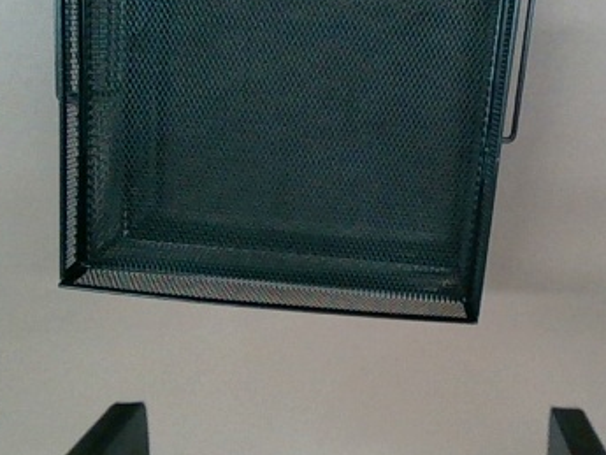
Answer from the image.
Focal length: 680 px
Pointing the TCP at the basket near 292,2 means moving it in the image up.
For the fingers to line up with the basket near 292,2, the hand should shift forty-nine millimetres left.
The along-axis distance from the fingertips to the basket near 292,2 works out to two hundred forty-seven millimetres.
